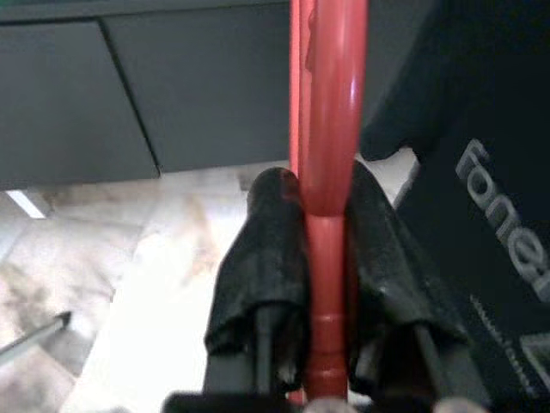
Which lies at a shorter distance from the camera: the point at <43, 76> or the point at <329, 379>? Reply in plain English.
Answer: Depth-wise, of the point at <43, 76> and the point at <329, 379>, the nearer is the point at <329, 379>.
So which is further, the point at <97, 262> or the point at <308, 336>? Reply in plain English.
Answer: Given the point at <97, 262> and the point at <308, 336>, the farther one from the lens is the point at <97, 262>.
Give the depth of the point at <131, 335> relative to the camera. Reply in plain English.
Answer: Seen from the camera, the point at <131, 335> lies at a depth of 76.1 cm.
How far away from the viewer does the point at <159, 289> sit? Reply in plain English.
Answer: In camera coordinates, the point at <159, 289> has a depth of 82.1 cm.
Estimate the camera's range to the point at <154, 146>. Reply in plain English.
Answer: The point at <154, 146> appears at a camera distance of 66.1 cm.
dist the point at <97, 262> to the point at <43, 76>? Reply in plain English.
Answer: The distance of the point at <97, 262> from the point at <43, 76> is about 49.9 cm.
